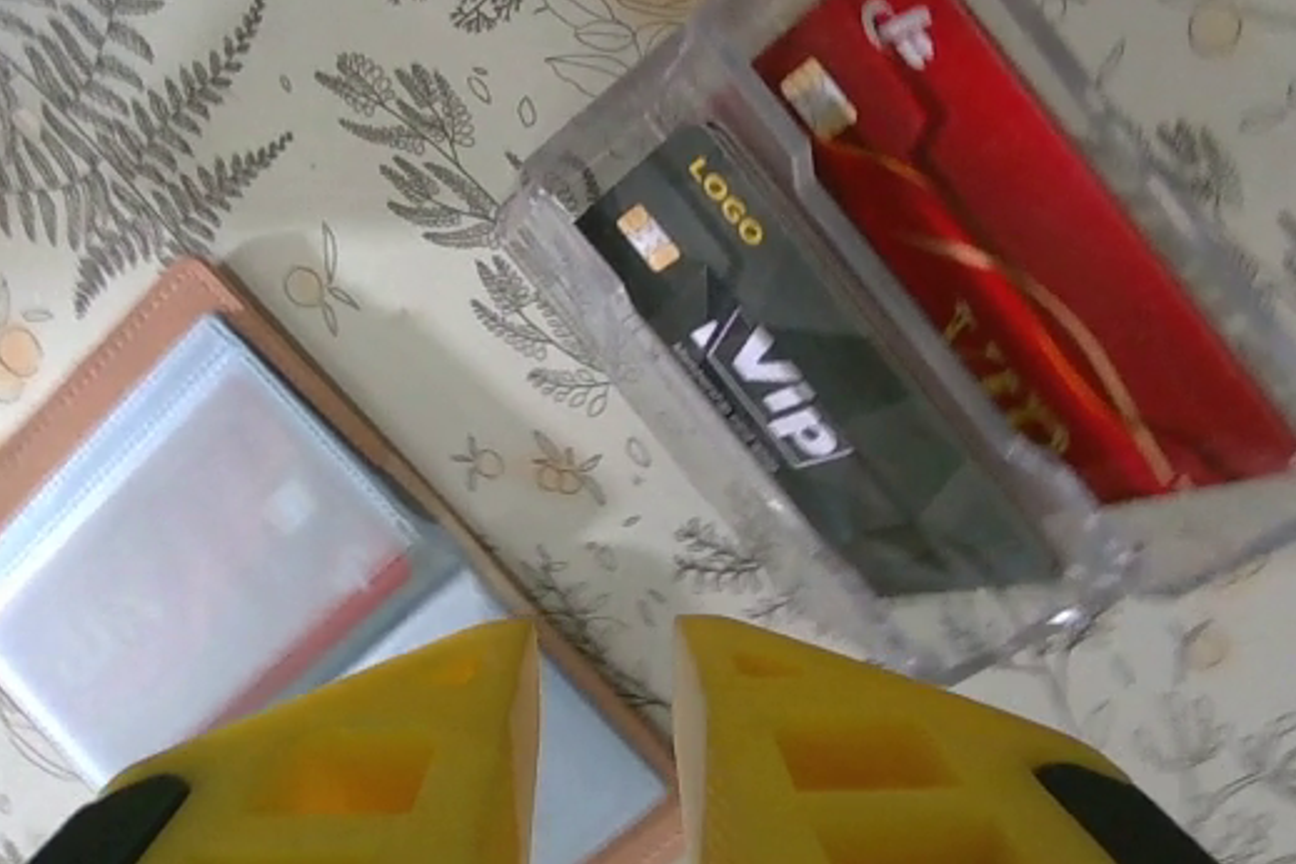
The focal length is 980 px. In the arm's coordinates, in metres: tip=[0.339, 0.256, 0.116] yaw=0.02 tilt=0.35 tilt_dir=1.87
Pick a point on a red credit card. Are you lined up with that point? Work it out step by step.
Red credit card: pixel (945, 158)
Going straight down, the gripper lands at: (650, 421)
Gap right in the image ≈ 0.044 m
Gap up in the image ≈ 0.049 m
Image right, in the arm's axes = (cos(yaw), sin(yaw)) = (cos(0.02), sin(0.02)) = (1.000, 0.020)
Image up, in the arm's axes = (-sin(yaw), cos(yaw)) = (-0.020, 1.000)
Move = gap right × image right + gap up × image up = 0.044 × (1.000, 0.020) + 0.049 × (-0.020, 1.000) = (0.043, 0.050) m
Target = tip + move = (0.339, 0.256) + (0.043, 0.050) = (0.382, 0.306) m
Length of the move = √(0.043² + 0.050²) = 0.066 m
Lined up (within 0.02 m)? 0.066 ≥ 0.02, so no
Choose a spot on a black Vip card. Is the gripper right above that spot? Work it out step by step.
Black Vip card: pixel (782, 358)
Going straight down, the gripper lands at: (650, 421)
Gap right in the image ≈ 0.023 m
Gap up in the image ≈ 0.019 m
Image right, in the arm's axes = (cos(yaw), sin(yaw)) = (cos(0.02), sin(0.02)) = (1.000, 0.020)
Image up, in the arm's axes = (-sin(yaw), cos(yaw)) = (-0.020, 1.000)
Move = gap right × image right + gap up × image up = 0.023 × (1.000, 0.020) + 0.019 × (-0.020, 1.000) = (0.023, 0.019) m
Target = tip + move = (0.339, 0.256) + (0.023, 0.019) = (0.362, 0.275) m
Length of the move = √(0.023² + 0.019²) = 0.030 m
Lined up (within 0.02 m)? 0.030 ≥ 0.02, so no
